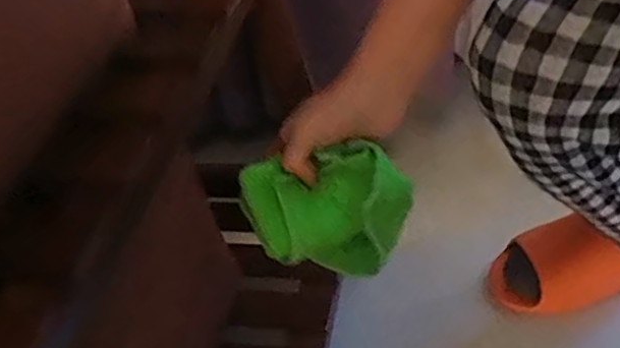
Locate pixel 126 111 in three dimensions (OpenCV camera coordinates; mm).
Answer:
(-111, -38, 403)

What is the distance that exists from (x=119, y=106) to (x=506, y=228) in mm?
572

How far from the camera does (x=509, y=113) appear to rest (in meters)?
0.41

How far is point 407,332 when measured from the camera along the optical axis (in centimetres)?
78.8

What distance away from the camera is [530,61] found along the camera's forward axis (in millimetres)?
379

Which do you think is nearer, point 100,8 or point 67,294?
point 67,294

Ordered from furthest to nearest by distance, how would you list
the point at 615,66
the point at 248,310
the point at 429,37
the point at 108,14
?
the point at 248,310
the point at 429,37
the point at 108,14
the point at 615,66

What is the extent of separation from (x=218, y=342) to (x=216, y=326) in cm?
1.5

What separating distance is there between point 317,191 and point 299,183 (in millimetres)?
15

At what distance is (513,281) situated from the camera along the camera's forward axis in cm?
71.2

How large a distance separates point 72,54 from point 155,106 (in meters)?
0.06

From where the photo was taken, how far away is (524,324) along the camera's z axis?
2.307 ft

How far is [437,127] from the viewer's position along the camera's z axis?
847mm

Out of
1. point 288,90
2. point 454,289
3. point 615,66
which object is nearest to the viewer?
point 615,66

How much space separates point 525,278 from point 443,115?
0.796 ft

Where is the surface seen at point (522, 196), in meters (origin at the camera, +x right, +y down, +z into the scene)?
(0.268, 0.029, 0.838)

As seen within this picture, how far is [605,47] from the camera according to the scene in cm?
36.6

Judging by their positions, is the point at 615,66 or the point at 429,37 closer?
the point at 615,66

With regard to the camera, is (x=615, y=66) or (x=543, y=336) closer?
(x=615, y=66)

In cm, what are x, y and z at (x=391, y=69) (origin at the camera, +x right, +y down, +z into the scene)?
(5.8, -7.4, 47.2)

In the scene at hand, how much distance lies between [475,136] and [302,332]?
0.37 meters

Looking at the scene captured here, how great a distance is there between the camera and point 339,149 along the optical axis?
1.688 feet

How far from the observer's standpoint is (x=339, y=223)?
1.625 feet
